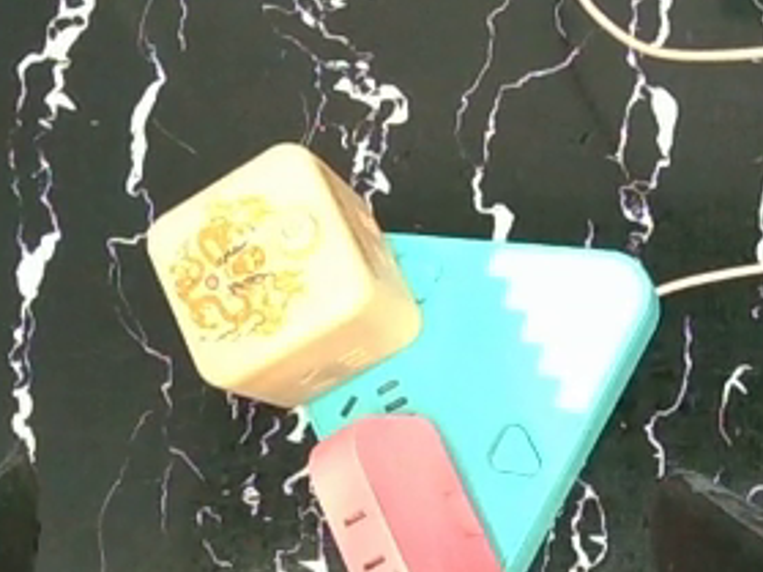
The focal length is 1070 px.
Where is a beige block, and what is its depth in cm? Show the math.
Pixel: (288, 299)
Opposite edges: (224, 179), (335, 383)
Apparent span = √((335 − 224)² + (383 − 179)²) = 232 px
Real span ≈ 6.9 cm
Distance = focal length × real span ÷ apparent span = 1070 × 6.9 ÷ 232 = 31.8 cm
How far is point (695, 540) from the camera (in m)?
0.130
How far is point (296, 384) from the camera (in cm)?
32.4
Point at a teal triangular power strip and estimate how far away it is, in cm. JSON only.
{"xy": [520, 362], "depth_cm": 32.9}
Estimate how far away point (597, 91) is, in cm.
39.5
